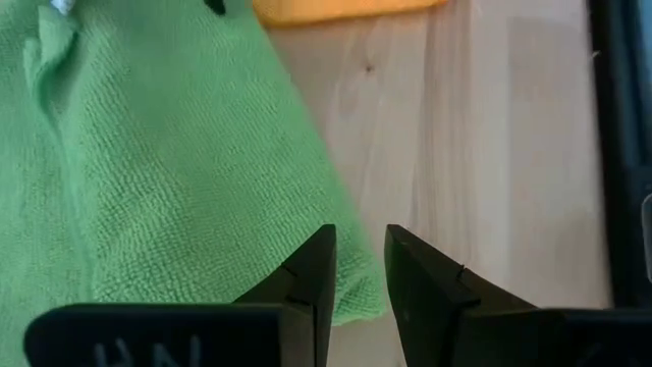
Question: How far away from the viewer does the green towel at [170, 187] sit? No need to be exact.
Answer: 0.12 metres

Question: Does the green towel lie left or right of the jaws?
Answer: left

